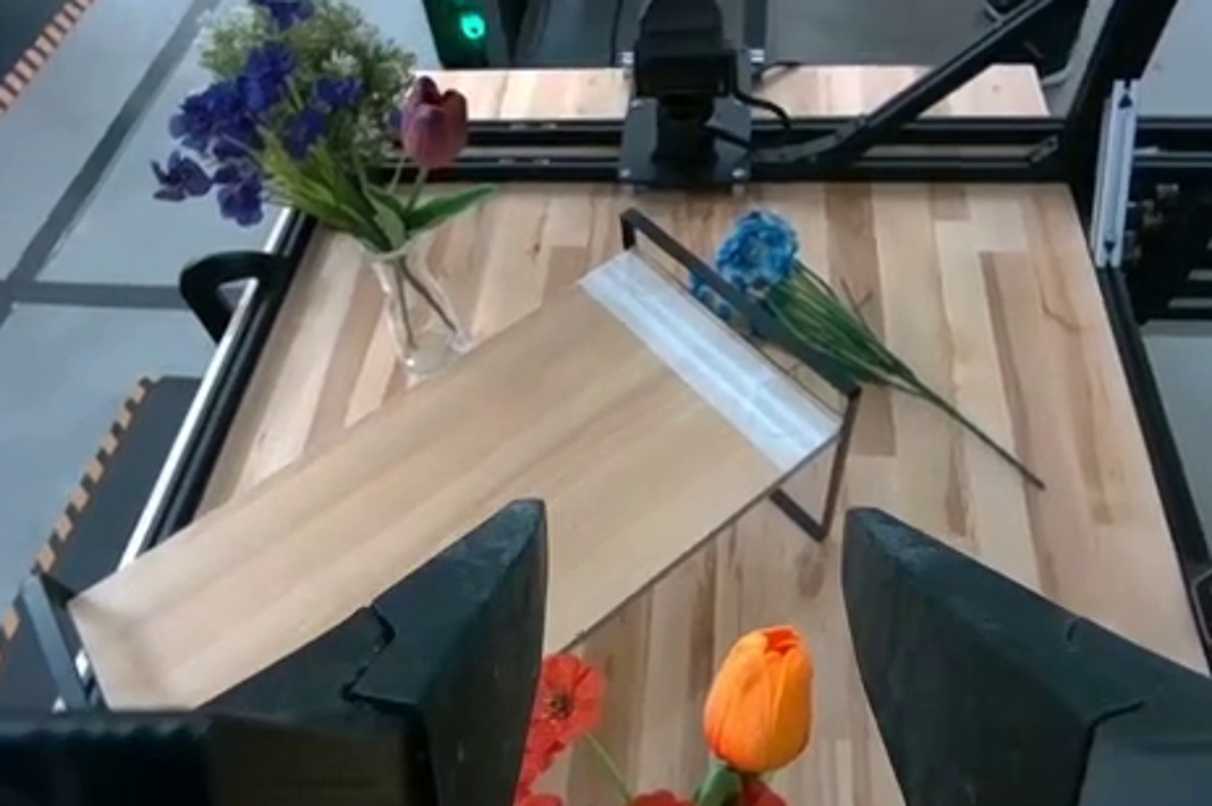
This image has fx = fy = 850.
The orange bloom @ x=757, y=720 width?
Approximately 32 millimeters.
To pick up the dark red bloom @ x=435, y=111, how wide is it across?
Approximately 34 millimeters.
What depth does the camera see the stem @ x=606, y=770 at?
Approximately 532 millimeters.
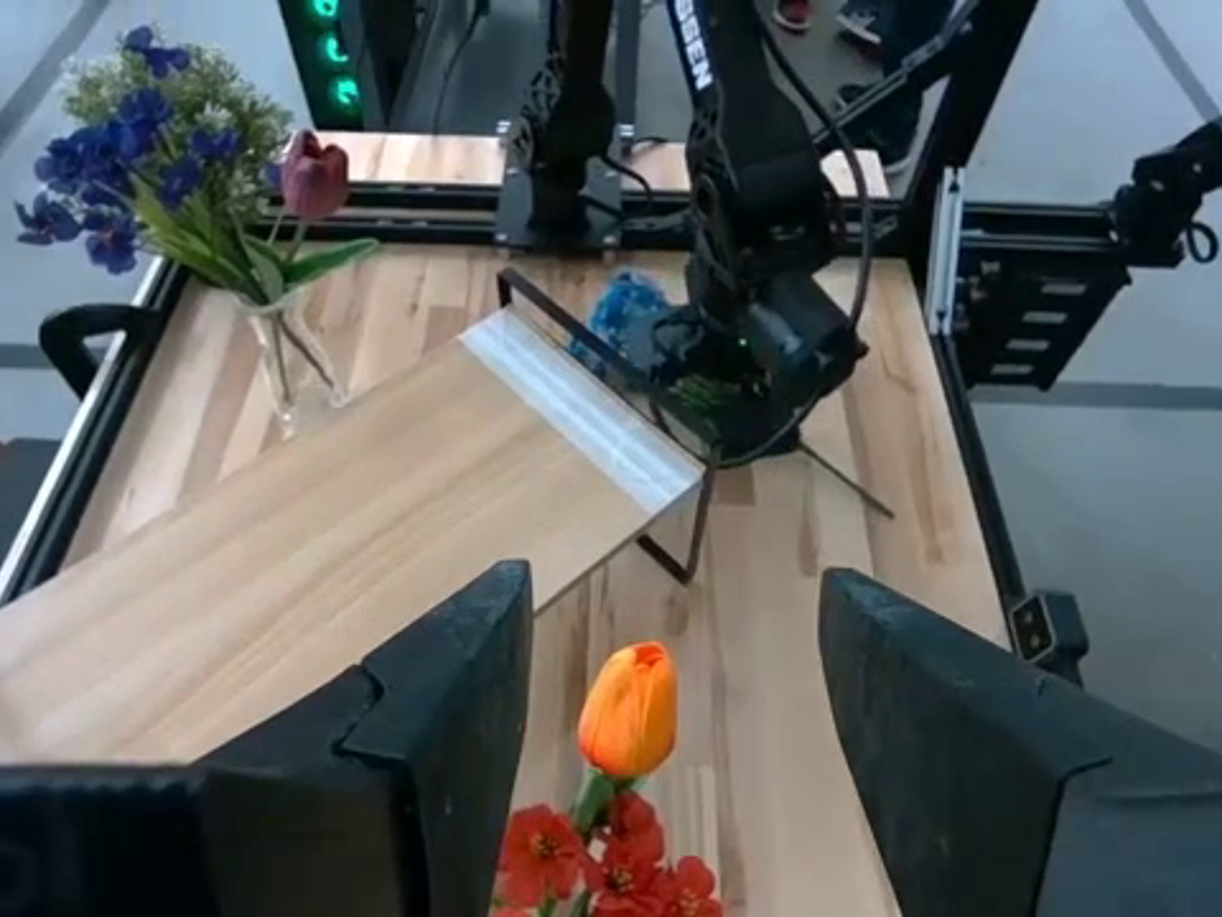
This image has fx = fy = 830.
What depth does the camera see the dark red bloom @ x=316, y=164 at?
Approximately 433 millimeters.
